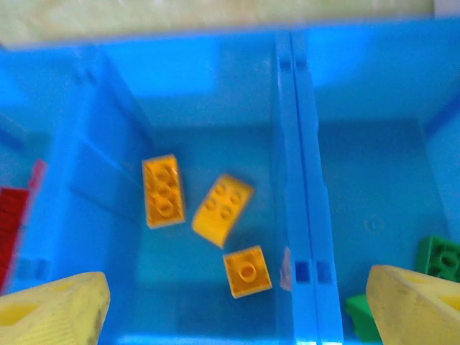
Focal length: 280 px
[request] Were the orange-yellow brick near (228,195) and the green brick near (355,308) swapped, would the camera then see the green brick near (355,308) to the right or left of the orange-yellow brick near (228,195)?
A. left
B. right
[reply] A
[request] A point further along the ray from the orange-yellow brick near (228,195) past the green brick near (355,308) lies on which side of the green brick near (355,308), right or left?
A. left
B. right
[reply] B
